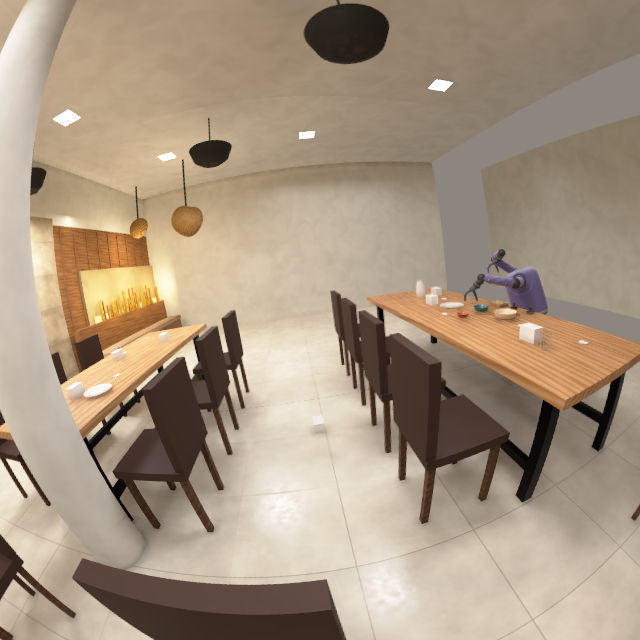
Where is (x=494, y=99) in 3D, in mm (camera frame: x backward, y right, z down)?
(-2818, 2636, -3331)

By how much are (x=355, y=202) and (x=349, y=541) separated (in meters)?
6.589

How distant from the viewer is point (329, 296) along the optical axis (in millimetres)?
6772

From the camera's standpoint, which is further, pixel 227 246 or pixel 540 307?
pixel 227 246

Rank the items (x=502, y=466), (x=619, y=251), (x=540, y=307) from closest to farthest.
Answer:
(x=502, y=466)
(x=540, y=307)
(x=619, y=251)

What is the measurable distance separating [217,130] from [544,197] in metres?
6.861

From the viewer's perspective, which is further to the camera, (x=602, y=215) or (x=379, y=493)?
(x=602, y=215)

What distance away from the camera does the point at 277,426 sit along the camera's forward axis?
2285 mm

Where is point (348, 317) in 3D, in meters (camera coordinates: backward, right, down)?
(-2.377, 0.238, -0.021)

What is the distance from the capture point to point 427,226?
6.662 m

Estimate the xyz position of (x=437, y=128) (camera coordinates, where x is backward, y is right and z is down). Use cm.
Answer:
(-417.3, 218.9, -356.8)

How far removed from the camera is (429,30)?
161.8 cm

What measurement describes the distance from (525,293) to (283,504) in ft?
8.309

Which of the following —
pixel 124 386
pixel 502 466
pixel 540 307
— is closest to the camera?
pixel 502 466

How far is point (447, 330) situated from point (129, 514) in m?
2.422

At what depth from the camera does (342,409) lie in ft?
8.005

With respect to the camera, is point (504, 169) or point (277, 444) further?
point (504, 169)

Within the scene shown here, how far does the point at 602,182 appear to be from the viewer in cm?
301.5

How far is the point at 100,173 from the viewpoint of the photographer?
3.559 meters

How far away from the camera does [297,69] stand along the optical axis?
92.75 inches

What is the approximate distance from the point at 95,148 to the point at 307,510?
5.018 m

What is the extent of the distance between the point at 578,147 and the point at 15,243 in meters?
7.580

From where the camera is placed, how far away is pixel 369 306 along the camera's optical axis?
692.2 centimetres
